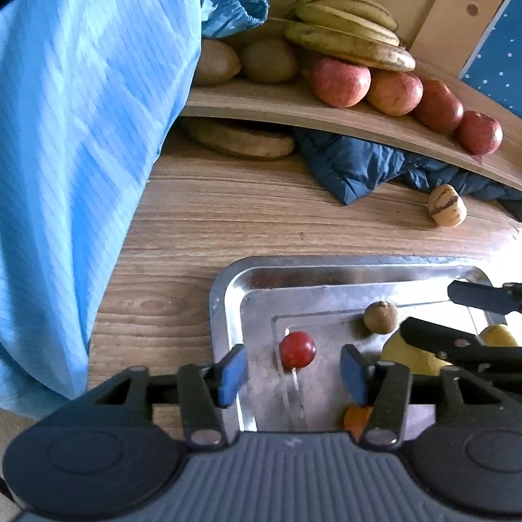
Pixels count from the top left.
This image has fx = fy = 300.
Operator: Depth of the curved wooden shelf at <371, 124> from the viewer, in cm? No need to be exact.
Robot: Around 28 cm.
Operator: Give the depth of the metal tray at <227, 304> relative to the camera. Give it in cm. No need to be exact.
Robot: The camera is 20 cm from the metal tray at <227, 304>.
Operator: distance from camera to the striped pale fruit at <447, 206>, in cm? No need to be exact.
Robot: About 29 cm.
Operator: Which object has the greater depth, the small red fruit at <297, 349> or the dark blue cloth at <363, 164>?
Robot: The dark blue cloth is more distant.
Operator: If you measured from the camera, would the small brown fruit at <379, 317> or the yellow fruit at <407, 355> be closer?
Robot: The closer one is the yellow fruit.
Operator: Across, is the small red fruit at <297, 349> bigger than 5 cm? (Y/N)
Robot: N
